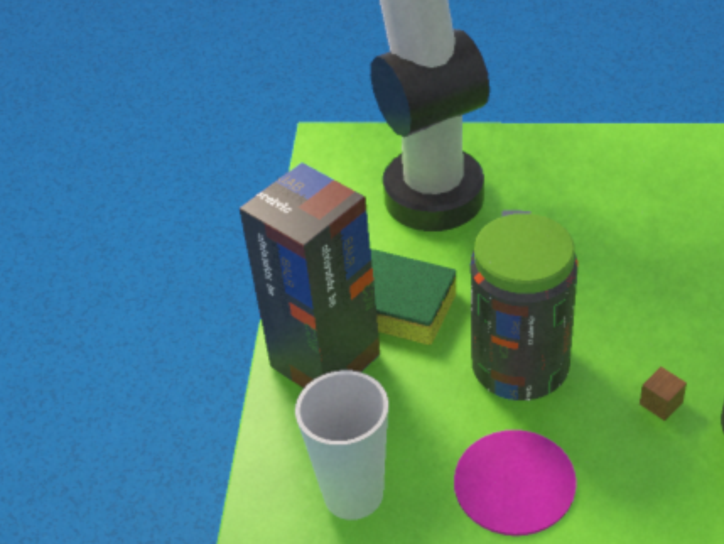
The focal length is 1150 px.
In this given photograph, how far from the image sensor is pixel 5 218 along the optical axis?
2316 millimetres

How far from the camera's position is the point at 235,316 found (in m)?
2.088

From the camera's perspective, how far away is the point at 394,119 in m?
1.088

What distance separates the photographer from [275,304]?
0.970 metres

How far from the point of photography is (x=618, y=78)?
2.507 m

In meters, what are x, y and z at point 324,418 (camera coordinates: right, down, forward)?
(-0.028, 0.114, 0.914)

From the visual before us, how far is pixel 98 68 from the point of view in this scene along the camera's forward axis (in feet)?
8.711

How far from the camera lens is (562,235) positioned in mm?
928

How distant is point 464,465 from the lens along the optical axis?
956 millimetres
